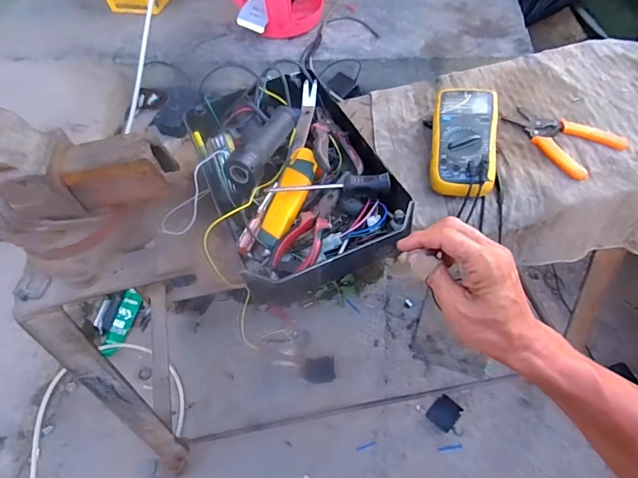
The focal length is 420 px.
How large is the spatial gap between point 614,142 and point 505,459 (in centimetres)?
79.7

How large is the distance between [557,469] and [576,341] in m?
0.383

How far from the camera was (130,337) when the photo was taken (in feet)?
4.231

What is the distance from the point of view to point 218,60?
1.370 m

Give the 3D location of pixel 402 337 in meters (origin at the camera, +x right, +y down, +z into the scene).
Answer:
(0.238, 0.280, 1.202)

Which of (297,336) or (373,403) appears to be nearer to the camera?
(373,403)

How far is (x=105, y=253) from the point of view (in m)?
0.581

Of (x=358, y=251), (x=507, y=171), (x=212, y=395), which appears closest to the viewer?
(x=358, y=251)

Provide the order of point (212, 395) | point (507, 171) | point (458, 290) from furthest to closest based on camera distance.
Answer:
point (212, 395) → point (507, 171) → point (458, 290)

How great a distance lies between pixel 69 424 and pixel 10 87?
1.050 meters

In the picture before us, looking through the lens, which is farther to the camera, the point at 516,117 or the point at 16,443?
the point at 16,443

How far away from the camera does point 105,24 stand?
1.520 m

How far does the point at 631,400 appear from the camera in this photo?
34.6 centimetres

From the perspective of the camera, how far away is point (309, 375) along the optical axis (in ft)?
3.809

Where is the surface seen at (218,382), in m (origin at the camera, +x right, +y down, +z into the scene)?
(-0.284, 0.406, 1.195)

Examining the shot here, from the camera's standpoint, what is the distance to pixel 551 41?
6.200 ft

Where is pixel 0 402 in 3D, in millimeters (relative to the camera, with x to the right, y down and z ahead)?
(-846, 435, 1121)

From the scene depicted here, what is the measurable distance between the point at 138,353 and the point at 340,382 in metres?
0.617

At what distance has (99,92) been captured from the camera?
1.359 m

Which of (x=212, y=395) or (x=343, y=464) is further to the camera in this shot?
(x=212, y=395)

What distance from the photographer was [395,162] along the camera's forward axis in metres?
0.621

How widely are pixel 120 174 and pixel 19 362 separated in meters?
0.916

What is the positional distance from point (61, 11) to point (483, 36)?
152.1cm
